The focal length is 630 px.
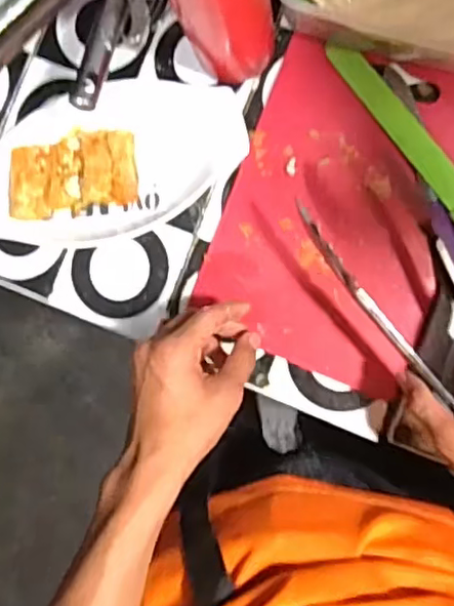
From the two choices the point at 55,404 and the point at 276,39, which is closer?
the point at 276,39

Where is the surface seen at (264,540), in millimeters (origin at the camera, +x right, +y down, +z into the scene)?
(23, 144, 417)

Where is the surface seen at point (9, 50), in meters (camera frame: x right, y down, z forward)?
(-0.167, -0.194, 0.466)

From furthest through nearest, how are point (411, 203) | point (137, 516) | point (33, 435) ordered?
point (33, 435) → point (411, 203) → point (137, 516)

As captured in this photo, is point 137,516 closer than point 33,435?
Yes

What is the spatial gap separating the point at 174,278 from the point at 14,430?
0.94 m

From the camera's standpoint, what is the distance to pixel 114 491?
0.41 meters

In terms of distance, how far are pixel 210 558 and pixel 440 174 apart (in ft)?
1.06

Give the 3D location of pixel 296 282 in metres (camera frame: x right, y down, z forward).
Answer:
(0.057, -0.018, 0.526)

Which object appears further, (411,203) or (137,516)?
(411,203)

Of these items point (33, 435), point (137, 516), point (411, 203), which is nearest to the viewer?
point (137, 516)

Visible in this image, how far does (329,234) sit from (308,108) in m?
0.11

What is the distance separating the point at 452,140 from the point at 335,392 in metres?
0.23

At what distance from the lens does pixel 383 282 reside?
1.687 feet

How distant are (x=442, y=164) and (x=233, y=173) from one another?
16.9 centimetres

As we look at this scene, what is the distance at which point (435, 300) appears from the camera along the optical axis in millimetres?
509

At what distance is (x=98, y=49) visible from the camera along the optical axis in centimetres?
45.1

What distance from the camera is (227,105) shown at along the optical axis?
0.52 metres

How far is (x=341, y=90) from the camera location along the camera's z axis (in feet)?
1.67

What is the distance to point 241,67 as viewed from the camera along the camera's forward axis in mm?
493

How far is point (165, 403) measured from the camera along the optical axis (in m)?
0.42

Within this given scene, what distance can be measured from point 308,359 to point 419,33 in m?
0.27

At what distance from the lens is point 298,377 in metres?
0.53
